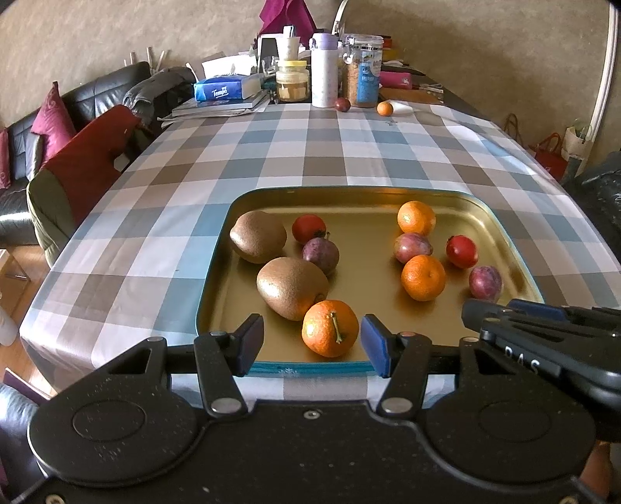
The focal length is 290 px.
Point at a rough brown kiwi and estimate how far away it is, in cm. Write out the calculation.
Pixel: (290, 284)
Opposite edges: (268, 305), (314, 264)
Apparent size = sqrt((314 - 268)^2 + (305 - 264)^2) = 62 px
True size ≈ 4.9 cm
Distance from the camera = focal length * true size / apparent size = 290 * 4.9 / 62 = 22.9 cm
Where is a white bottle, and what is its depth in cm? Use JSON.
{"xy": [324, 70], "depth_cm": 57.4}
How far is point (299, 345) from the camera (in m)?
0.221
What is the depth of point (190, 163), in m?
0.453
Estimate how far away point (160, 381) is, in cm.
6.6
